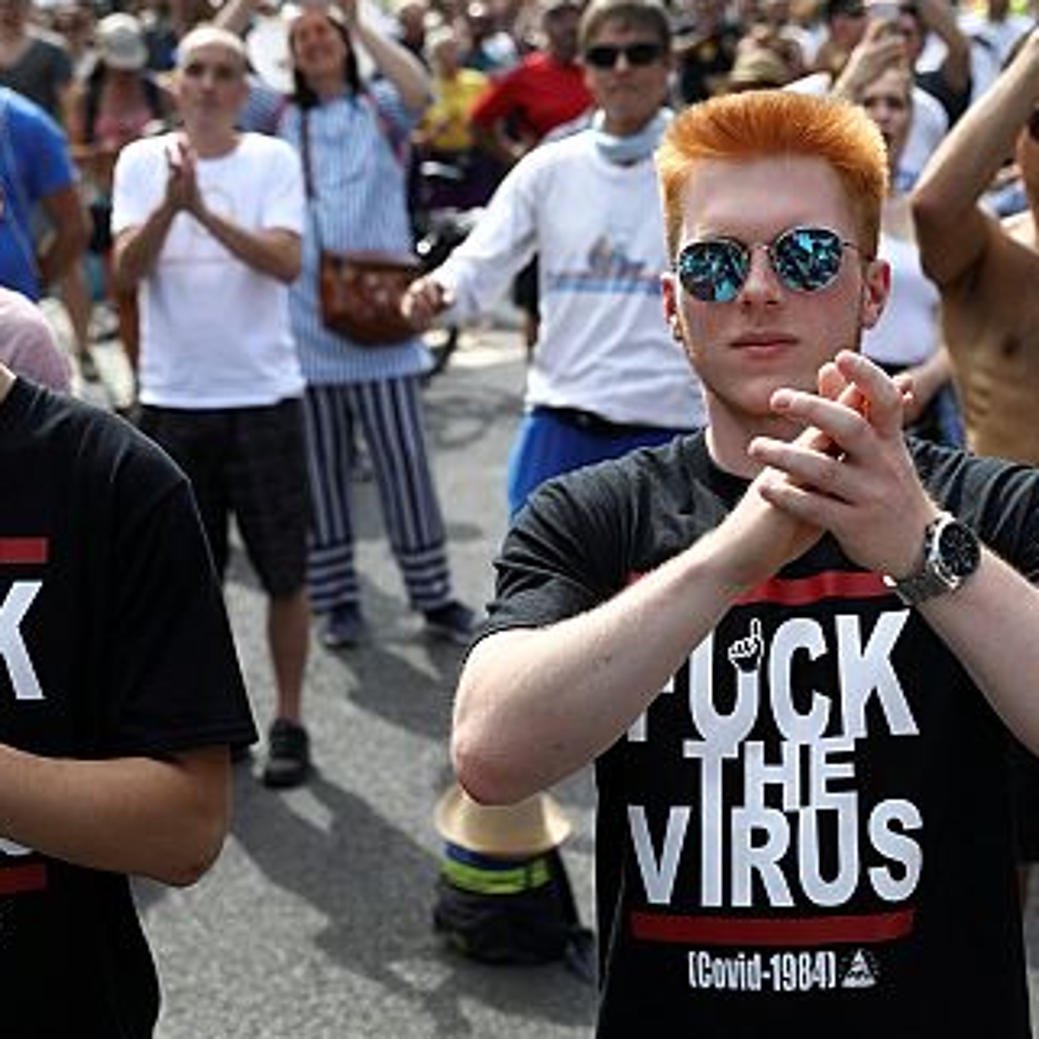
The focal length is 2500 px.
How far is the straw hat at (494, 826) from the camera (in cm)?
507.4
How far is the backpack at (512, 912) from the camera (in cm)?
514.8
